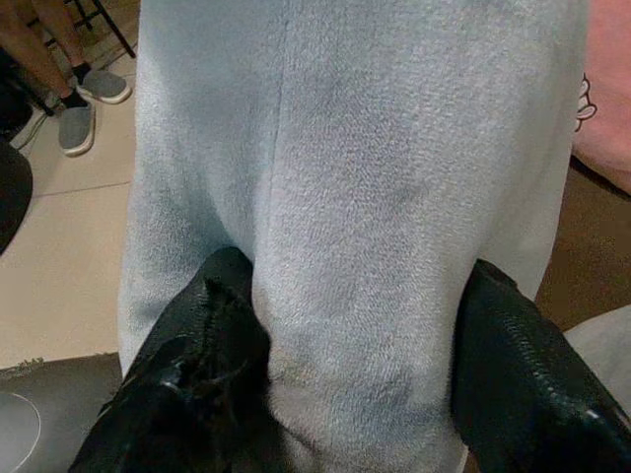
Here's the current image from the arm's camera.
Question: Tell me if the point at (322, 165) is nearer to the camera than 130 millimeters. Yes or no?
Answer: yes

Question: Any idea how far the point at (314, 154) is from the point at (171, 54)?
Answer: Estimated: 34 millimeters.

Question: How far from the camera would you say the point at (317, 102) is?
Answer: Its depth is about 64 millimeters.

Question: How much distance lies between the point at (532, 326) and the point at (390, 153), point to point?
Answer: Around 37 millimeters.

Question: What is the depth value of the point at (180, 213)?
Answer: Maybe 85 millimeters.

